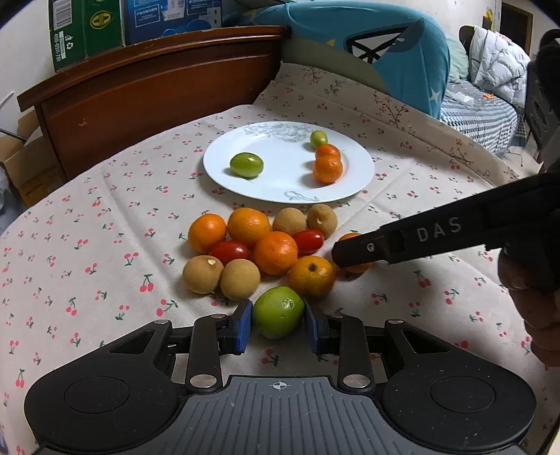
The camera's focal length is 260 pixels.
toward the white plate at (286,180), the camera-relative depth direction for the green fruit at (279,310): farther
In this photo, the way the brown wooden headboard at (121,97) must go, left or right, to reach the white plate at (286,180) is right.
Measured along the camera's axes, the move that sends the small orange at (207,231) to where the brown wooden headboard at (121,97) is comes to 194 mm left, 220 mm up and 115 mm forward.
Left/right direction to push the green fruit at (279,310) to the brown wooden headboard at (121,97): left.
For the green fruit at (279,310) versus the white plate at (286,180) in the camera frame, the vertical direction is down.
